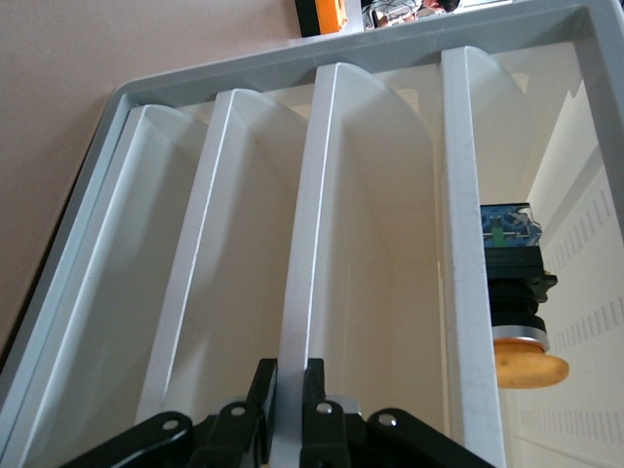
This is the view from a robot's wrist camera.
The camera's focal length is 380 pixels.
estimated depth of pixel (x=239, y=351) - 21.5 centimetres
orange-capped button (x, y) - (x=517, y=323)
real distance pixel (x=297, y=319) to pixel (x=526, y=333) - 9.2 centimetres
